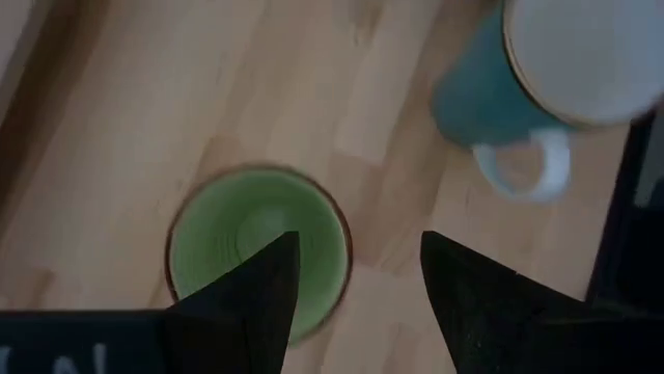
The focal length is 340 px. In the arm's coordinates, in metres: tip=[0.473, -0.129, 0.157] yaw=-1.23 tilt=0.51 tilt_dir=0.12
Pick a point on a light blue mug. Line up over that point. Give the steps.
Light blue mug: at (522, 87)
Going straight down, the gripper lands at: (324, 245)
Gap right in the image ≈ 0.085 m
Gap up in the image ≈ 0.075 m
Image right, in the arm's axes = (cos(yaw), sin(yaw)) = (cos(-1.23), sin(-1.23)) = (0.334, -0.942)
Image up, in the arm's axes = (-sin(yaw), cos(yaw)) = (0.942, 0.334)
Move = gap right × image right + gap up × image up = 0.085 × (0.334, -0.942) + 0.075 × (0.942, 0.334) = (0.099, -0.055) m
New position = tip + move = (0.473, -0.129) + (0.099, -0.055) = (0.572, -0.184) m
Distance to move = √(0.099² + (-0.055)²) = 0.113 m
Lined up before moving (within 0.02 m)? 0.113 ≥ 0.02, so no
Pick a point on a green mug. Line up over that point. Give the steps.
Green mug: at (229, 202)
Going straight down, the gripper lands at: (324, 245)
Gap right in the image ≈ -0.056 m
Gap up in the image ≈ 0.022 m
Image right, in the arm's axes = (cos(yaw), sin(yaw)) = (cos(-1.23), sin(-1.23)) = (0.334, -0.942)
Image up, in the arm's axes = (-sin(yaw), cos(yaw)) = (0.942, 0.334)
Move = gap right × image right + gap up × image up = -0.056 × (0.334, -0.942) + 0.022 × (0.942, 0.334) = (0.002, 0.060) m
New position = tip + move = (0.473, -0.129) + (0.002, 0.060) = (0.475, -0.069) m
Distance to move = √(0.002² + 0.060²) = 0.060 m
Lined up before moving (within 0.02 m)? 0.060 ≥ 0.02, so no
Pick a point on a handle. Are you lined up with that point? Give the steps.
Handle: at (552, 139)
Going straight down, the gripper lands at: (324, 245)
Gap right in the image ≈ 0.114 m
Gap up in the image ≈ 0.056 m
Image right, in the arm's axes = (cos(yaw), sin(yaw)) = (cos(-1.23), sin(-1.23)) = (0.334, -0.942)
Image up, in the arm's axes = (-sin(yaw), cos(yaw)) = (0.942, 0.334)
Move = gap right × image right + gap up × image up = 0.114 × (0.334, -0.942) + 0.056 × (0.942, 0.334) = (0.091, -0.089) m
New position = tip + move = (0.473, -0.129) + (0.091, -0.089) = (0.564, -0.218) m
Distance to move = √(0.091² + (-0.089)²) = 0.127 m
Lined up (within 0.02 m)? 0.127 ≥ 0.02, so no
